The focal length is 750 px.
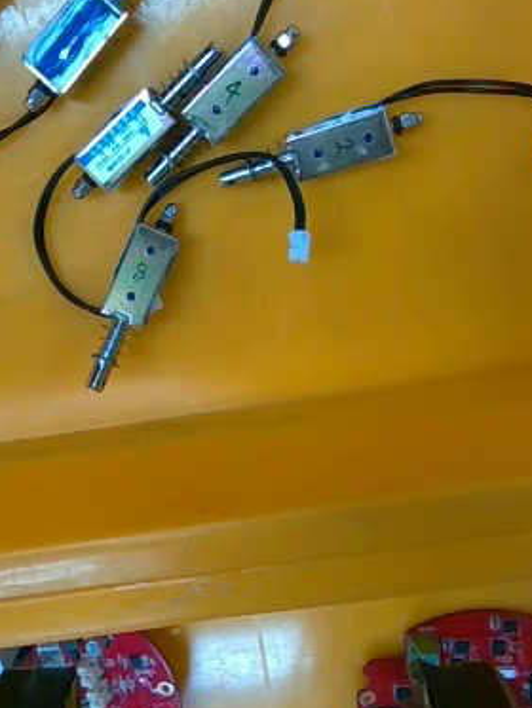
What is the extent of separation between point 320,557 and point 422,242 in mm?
103

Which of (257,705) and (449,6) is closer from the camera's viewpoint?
(449,6)

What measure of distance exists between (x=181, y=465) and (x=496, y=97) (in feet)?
0.478

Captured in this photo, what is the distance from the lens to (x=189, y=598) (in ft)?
0.662

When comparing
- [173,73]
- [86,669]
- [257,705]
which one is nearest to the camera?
[173,73]

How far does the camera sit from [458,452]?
20.7 centimetres

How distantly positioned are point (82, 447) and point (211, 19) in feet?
0.460

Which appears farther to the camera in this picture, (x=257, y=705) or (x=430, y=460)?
(x=257, y=705)

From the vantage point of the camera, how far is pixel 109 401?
9.94 inches

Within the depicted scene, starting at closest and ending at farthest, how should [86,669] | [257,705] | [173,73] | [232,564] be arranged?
[232,564]
[173,73]
[86,669]
[257,705]

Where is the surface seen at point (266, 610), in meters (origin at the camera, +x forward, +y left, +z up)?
(0.203, 0.000, -0.069)

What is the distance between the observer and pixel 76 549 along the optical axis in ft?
0.648

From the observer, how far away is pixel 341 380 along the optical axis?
0.820 feet

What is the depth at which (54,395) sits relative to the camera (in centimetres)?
25.2

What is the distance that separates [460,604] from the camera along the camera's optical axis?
278 mm

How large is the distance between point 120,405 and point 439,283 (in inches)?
4.45

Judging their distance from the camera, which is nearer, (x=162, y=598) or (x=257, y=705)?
(x=162, y=598)

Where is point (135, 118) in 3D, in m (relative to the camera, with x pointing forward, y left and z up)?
(0.213, 0.037, 0.068)

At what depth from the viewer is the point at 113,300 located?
225 mm

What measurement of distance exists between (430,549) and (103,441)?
0.368 feet

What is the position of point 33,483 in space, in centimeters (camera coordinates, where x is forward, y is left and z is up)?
(23.1, 7.2, -4.0)

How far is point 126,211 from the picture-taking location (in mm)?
233

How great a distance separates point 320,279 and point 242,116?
57mm
